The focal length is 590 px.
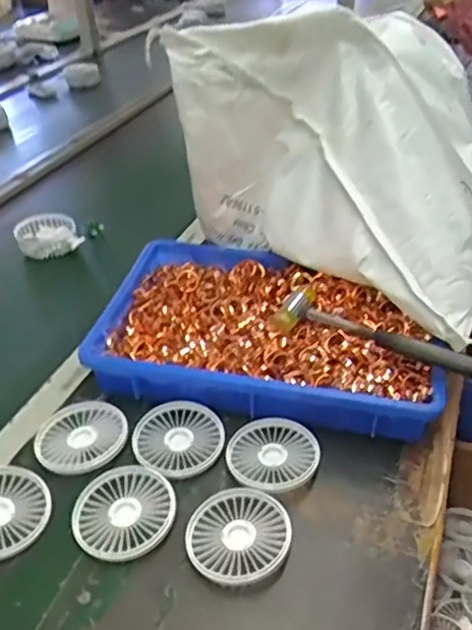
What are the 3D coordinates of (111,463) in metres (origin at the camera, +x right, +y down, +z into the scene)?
(-0.118, 0.141, 0.561)

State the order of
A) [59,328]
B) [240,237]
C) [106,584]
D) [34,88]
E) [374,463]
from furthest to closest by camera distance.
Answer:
[34,88] → [59,328] → [240,237] → [374,463] → [106,584]

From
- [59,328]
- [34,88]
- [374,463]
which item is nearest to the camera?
[374,463]

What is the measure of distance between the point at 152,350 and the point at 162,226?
1.333m

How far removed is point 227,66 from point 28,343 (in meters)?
0.478

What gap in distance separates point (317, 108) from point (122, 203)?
132.9 cm

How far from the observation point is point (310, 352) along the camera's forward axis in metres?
0.604

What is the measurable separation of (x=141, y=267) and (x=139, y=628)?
16.59 inches

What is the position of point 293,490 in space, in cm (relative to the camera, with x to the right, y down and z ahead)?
(5.3, 16.0, 53.5)

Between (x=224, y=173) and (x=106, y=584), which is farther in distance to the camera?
(x=224, y=173)

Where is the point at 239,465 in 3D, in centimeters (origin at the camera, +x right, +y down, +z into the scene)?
(0.3, 14.4, 56.2)

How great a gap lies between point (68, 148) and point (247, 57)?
682 millimetres

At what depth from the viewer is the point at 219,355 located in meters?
0.624

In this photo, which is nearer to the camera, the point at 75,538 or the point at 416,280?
the point at 75,538

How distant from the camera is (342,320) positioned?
61.5 centimetres

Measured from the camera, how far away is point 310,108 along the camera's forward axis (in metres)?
0.691

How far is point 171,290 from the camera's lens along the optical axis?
0.708 metres

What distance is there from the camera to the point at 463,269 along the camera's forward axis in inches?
23.82

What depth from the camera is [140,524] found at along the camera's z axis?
0.502m

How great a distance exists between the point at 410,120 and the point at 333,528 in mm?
426

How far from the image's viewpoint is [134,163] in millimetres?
1825

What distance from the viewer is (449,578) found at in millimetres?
819

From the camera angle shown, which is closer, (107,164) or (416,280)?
(416,280)
